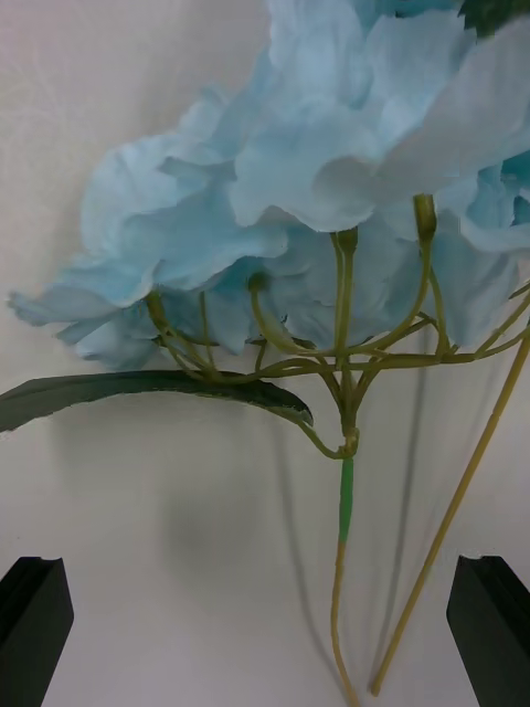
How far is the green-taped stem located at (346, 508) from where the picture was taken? Looks like 17 cm.
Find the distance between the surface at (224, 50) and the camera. Around 14 cm.
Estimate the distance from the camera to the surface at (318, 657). Estimated at 19 cm.
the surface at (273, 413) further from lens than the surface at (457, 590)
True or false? true
